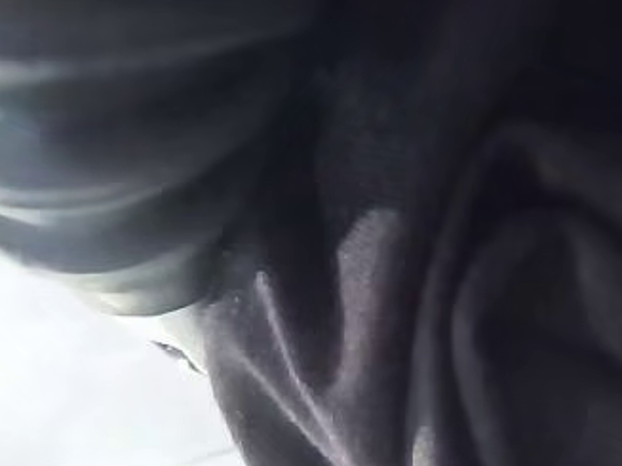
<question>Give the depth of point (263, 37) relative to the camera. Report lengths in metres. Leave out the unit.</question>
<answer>0.065</answer>
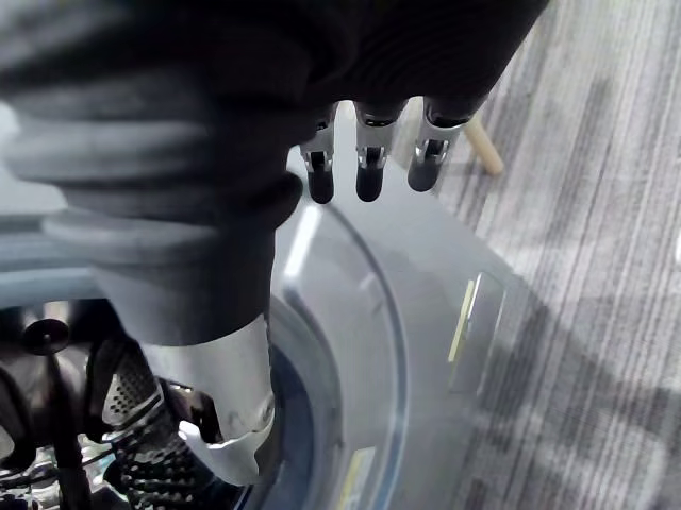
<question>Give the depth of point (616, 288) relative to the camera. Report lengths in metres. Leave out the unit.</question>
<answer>0.382</answer>
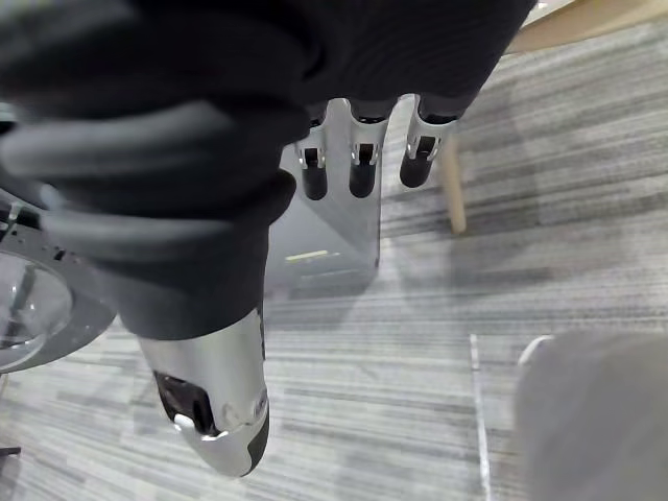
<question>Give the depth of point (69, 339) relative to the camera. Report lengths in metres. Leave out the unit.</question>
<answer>0.704</answer>
